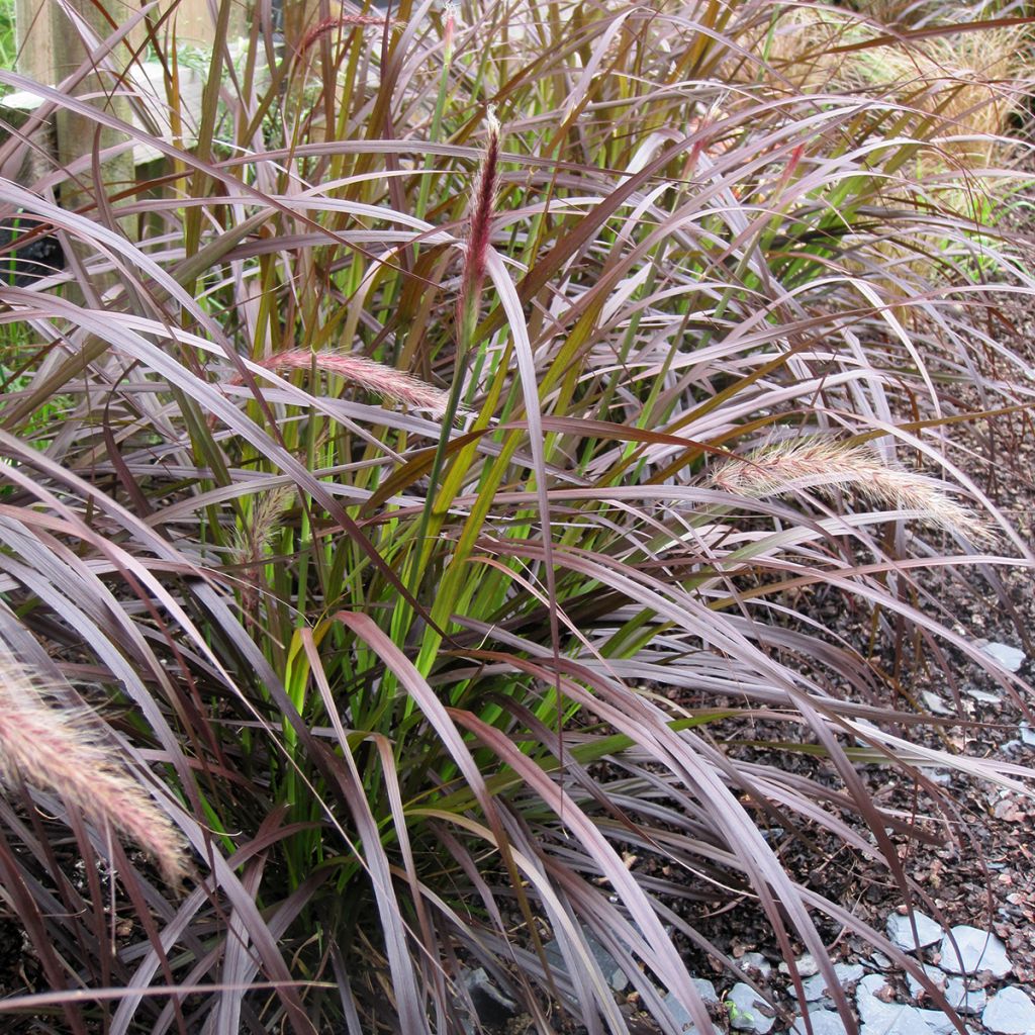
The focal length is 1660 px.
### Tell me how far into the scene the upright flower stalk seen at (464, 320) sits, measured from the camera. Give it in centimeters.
106.8 cm

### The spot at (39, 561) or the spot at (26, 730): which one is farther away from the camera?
the spot at (39, 561)

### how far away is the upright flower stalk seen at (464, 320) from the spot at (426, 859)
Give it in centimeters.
54.7 cm

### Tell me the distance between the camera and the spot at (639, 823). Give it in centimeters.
151.0 cm

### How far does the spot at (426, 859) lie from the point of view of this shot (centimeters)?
141.9 cm

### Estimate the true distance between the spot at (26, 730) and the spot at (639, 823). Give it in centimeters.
75.9 cm

